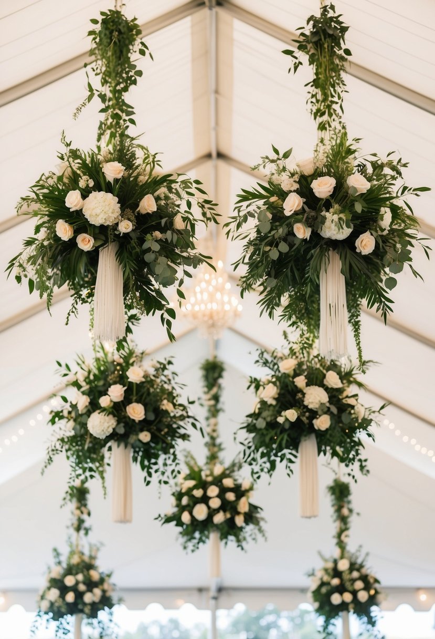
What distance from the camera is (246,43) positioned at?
17.8ft

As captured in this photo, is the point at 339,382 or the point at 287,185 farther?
the point at 339,382

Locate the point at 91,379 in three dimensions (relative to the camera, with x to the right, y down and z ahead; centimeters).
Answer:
(-89, 42, 535)

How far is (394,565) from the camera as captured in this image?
10562 mm

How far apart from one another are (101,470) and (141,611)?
309 inches

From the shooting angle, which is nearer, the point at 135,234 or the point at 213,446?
the point at 135,234

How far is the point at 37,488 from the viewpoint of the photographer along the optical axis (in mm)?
10625

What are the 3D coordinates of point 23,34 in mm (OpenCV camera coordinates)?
(-1098, -1610, 4293)

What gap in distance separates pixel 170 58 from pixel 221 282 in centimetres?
307

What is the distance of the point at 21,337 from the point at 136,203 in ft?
15.4

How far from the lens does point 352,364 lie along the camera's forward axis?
5.45m

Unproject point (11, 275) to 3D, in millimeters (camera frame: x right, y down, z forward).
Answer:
(-1675, -356, 6164)

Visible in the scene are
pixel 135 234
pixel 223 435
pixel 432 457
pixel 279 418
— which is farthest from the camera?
pixel 223 435

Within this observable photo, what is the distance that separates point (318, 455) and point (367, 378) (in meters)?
3.78

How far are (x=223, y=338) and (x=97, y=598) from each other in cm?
435

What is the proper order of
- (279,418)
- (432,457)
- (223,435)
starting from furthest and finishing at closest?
1. (223,435)
2. (432,457)
3. (279,418)

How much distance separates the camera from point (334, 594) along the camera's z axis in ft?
27.6

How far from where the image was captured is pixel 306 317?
3721 mm

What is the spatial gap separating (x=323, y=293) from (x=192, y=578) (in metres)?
8.93

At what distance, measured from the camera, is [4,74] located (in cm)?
452

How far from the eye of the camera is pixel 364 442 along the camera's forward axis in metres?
10.2

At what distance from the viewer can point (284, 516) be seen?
1087 cm
